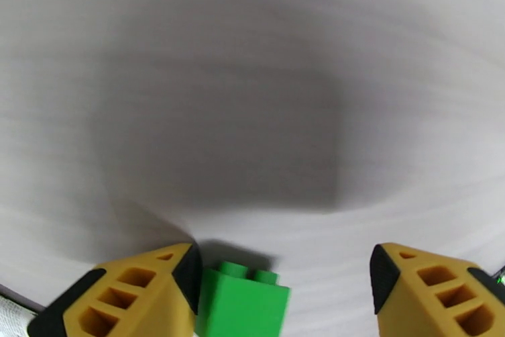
Operator: What is the Euclidean distance from the gripper fingertips to the green brick located at [239, 306], in m?
Robot: 0.022
